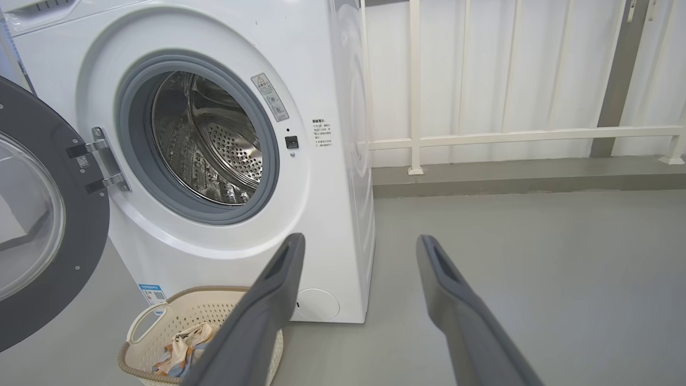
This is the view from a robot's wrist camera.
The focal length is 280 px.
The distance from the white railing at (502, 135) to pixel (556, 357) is 90.5 centimeters.
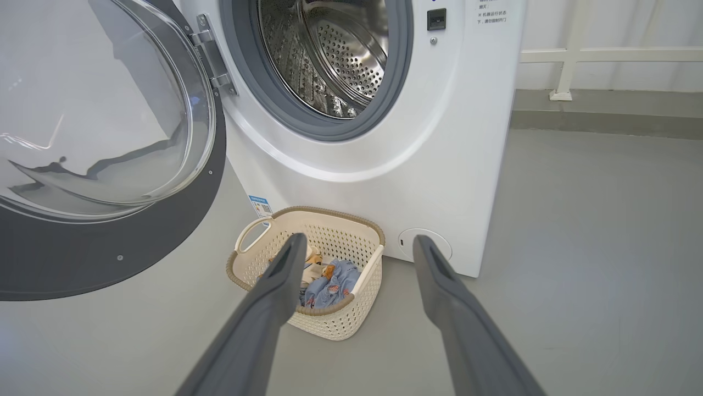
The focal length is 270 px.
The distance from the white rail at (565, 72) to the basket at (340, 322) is 106.3 centimeters.
